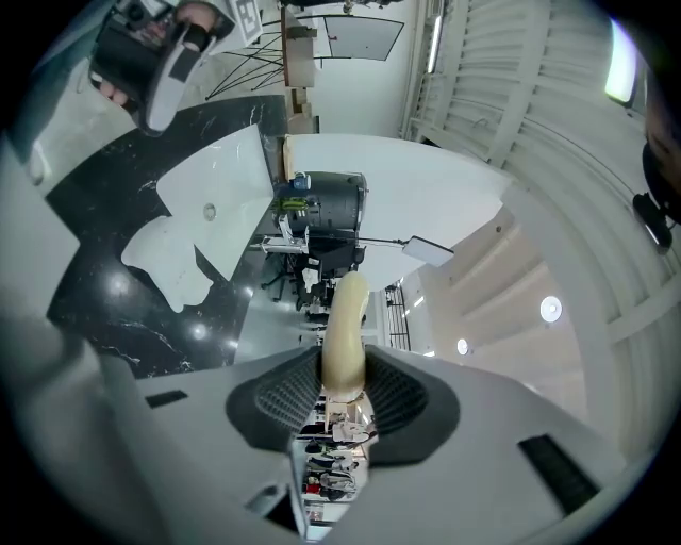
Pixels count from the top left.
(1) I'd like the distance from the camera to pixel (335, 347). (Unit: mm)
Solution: 99 mm
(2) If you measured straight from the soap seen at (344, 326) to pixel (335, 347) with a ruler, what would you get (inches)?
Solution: 0.6 in
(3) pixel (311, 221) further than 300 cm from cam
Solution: nope
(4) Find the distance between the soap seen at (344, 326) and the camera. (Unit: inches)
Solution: 4.1 in
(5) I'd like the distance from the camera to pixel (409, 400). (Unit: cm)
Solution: 6.3 cm
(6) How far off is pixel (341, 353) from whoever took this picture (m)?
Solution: 0.097 m
